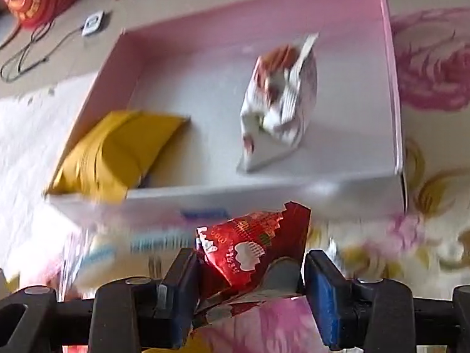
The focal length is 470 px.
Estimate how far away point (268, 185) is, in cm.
26.3
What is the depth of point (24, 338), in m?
0.068
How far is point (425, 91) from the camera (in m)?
0.327
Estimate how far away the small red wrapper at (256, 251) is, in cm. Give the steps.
Physical span: about 3.0 cm
Edge pixels: (205, 266), (306, 237)
Span in the image = sqrt((306 - 205)^2 + (266 - 237)^2) = 105 px
Depth = focal length * physical span / span in the image = 470 * 3.0 / 105 = 13.4 cm
